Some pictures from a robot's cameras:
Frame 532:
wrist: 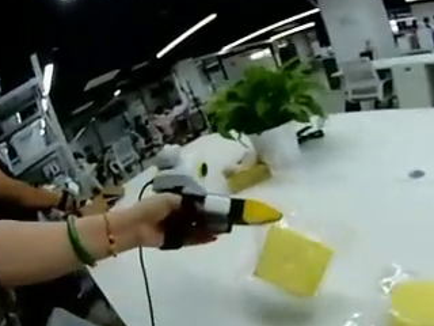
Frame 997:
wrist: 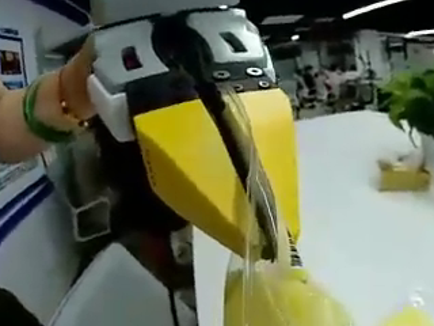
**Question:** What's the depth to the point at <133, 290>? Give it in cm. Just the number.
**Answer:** 32.8

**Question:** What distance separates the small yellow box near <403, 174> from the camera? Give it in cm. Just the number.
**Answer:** 56.1

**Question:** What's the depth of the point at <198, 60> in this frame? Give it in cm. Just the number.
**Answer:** 11.1

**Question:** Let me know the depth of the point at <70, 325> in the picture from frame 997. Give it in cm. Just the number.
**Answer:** 22.9

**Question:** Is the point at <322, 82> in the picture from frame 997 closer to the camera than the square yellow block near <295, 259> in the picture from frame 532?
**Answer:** nope

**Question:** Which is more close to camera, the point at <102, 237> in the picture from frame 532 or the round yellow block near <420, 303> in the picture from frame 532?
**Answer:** round yellow block near <420, 303> in the picture from frame 532

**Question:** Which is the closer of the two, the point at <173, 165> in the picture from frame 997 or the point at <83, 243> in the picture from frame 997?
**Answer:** point at <173, 165> in the picture from frame 997

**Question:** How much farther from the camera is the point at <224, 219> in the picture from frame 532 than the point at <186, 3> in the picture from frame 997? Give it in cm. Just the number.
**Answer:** 22.9

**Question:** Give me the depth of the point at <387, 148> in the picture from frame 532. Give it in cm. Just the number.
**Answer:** 69.4

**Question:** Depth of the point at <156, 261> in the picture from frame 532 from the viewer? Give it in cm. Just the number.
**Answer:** 65.6

